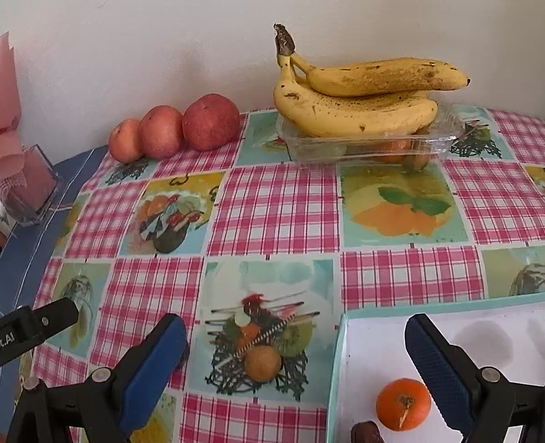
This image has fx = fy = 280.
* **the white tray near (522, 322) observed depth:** 147 millimetres
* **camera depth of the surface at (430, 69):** 220 millimetres
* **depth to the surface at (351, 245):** 228 millimetres
